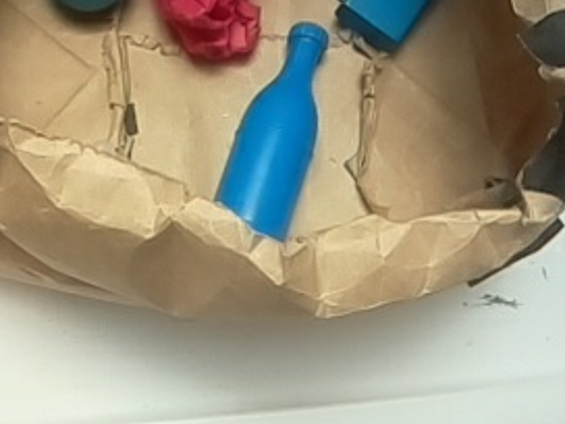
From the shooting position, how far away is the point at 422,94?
31.8 cm

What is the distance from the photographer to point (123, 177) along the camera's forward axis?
0.183m

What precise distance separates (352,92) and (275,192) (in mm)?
65

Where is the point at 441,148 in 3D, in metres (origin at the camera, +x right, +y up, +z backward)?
(0.068, 0.027, -0.313)

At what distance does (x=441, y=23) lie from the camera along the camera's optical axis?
0.324 meters

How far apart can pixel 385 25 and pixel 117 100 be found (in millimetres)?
118

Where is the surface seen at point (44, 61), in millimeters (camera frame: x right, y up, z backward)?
(-103, 67, -297)

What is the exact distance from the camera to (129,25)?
12.02 inches

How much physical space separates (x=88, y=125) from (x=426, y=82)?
14.9 centimetres

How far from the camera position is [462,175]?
12.27 inches

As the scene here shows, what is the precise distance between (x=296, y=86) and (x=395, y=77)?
0.050m

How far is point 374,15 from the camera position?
30.8 cm

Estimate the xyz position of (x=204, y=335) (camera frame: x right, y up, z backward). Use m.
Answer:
(-0.032, -0.052, -0.286)

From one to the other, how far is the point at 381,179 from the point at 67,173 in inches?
6.34

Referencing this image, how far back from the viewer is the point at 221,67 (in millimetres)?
311

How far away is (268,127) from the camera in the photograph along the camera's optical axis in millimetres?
283

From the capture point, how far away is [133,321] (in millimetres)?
282
